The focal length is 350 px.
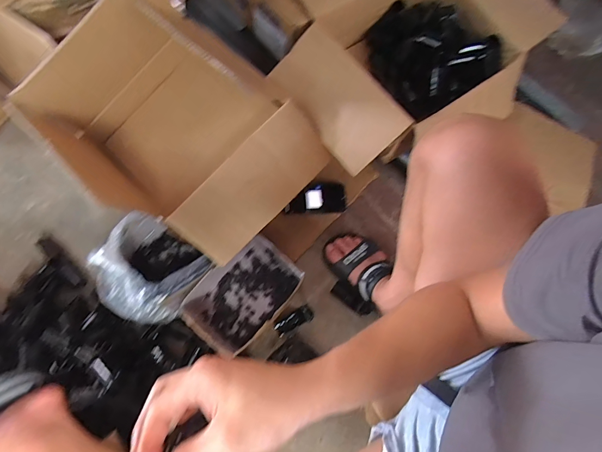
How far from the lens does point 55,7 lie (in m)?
0.651

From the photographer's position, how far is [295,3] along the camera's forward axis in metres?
0.665

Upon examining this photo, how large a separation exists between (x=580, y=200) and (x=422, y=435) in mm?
619

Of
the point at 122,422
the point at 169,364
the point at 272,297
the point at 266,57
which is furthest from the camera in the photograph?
the point at 266,57

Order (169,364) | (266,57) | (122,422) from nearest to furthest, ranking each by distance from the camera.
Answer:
(122,422) < (169,364) < (266,57)

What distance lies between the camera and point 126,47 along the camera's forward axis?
63.7cm

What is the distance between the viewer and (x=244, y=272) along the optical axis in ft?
2.466

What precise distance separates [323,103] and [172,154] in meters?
0.344

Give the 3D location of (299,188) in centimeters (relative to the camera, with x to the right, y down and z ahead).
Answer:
(-0.4, -7.1, 66.1)

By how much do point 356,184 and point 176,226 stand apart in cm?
43.0

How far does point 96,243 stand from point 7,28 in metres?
0.438

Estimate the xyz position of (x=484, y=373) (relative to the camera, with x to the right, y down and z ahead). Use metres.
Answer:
(0.220, 0.177, 0.415)

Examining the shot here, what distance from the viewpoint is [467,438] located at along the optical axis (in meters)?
0.382

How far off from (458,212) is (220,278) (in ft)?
1.706

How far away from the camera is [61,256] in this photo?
753mm

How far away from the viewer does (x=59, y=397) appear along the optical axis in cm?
55.9

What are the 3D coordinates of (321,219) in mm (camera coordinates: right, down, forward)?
(46, -15, 773)

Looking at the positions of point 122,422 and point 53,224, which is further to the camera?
point 53,224

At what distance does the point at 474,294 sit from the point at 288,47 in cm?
59.9

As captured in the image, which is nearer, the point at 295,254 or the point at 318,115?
the point at 318,115

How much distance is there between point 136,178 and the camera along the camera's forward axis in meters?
0.742

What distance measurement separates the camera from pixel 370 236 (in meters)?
0.777

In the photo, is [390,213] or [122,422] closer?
[122,422]
